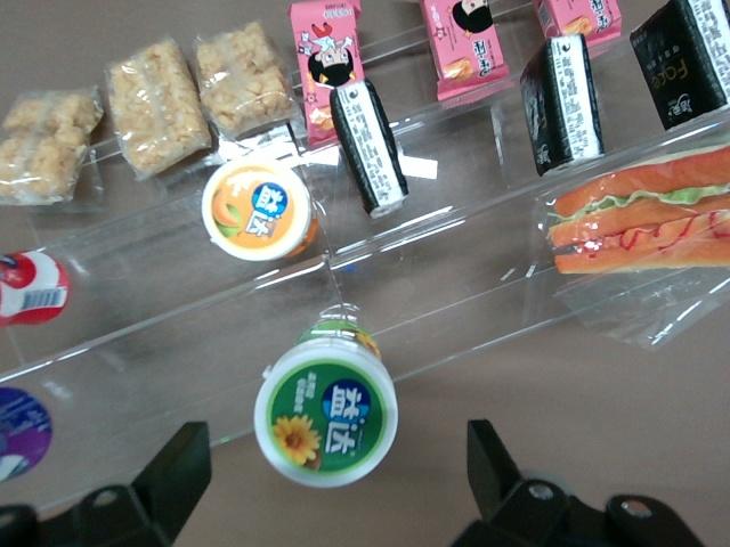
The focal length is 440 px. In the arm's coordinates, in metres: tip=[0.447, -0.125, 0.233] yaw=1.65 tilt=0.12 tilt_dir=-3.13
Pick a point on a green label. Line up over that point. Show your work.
Green label: at (325, 415)
Where the gripper would land: (344, 415)
Error right in the picture: about -0.006 m
Error up in the picture: about 0.000 m
Picture right, in the arm's axes = (cos(yaw), sin(yaw)) = (cos(1.65), sin(1.65)) = (-0.079, 0.997)
Picture up, in the arm's axes = (-sin(yaw), cos(yaw)) = (-0.997, -0.079)
Move = error right * picture right + error up * picture up = -0.006 * (-0.079, 0.997) + 0.000 * (-0.997, -0.079) = (0.000, -0.006) m
Goal = tip + move = (0.447, -0.125) + (0.000, -0.006) = (0.447, -0.131) m
Distance to move = sqrt(0.000^2 + (-0.006)^2) = 0.006 m
Lined up before moving (within 0.02 m)? 0.006 < 0.02, so yes
